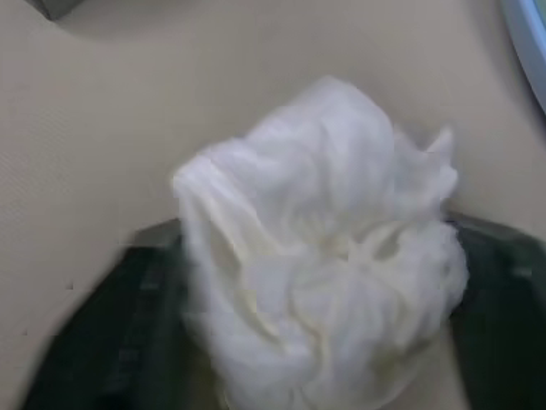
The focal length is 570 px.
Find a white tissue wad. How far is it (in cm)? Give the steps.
Position in the image: (323, 247)
Edge pixels: (188, 272), (459, 241)
Apparent size = √((459 − 188)² + (272 − 241)²) = 273 px
True size ≈ 4.1 cm
Depth = focal length × true size ÷ apparent size = 570 × 4.1 ÷ 273 = 8.6 cm
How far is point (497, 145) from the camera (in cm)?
11.7
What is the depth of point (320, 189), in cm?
8.3
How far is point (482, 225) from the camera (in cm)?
8.8
